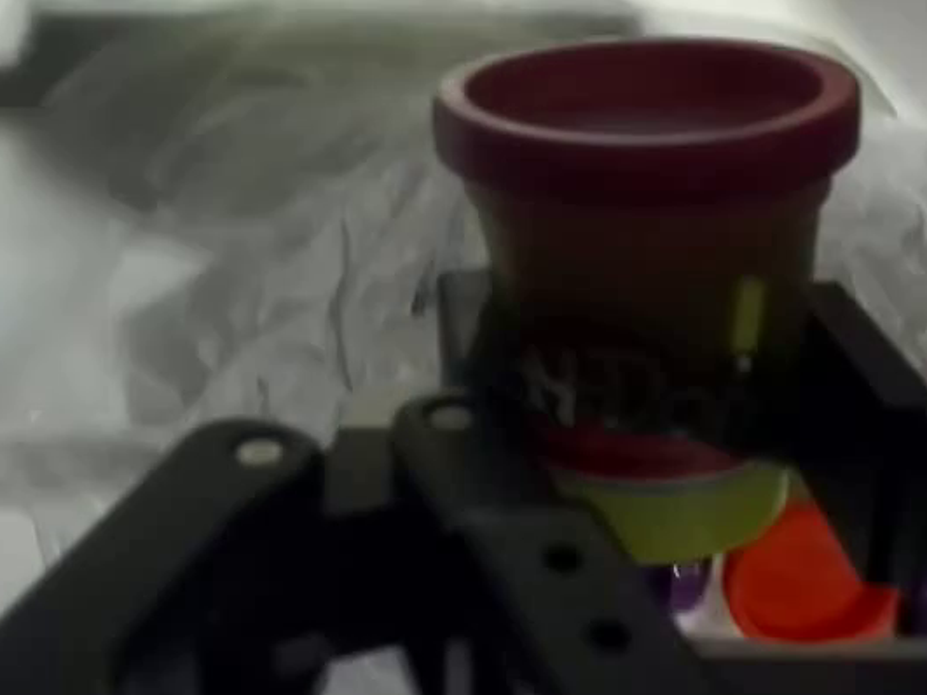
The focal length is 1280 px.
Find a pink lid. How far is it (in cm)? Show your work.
Pixel: (629, 144)
Opposite edges: (433, 122), (859, 122)
Size in pixels = 859 - 433 = 426 px
Actual size ≈ 4.8 cm
Depth = focal length × actual size / size in pixels = 1280 × 4.8 / 426 = 14.4 cm
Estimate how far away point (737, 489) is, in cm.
15.0
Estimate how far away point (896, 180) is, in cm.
35.1
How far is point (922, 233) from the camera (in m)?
0.354
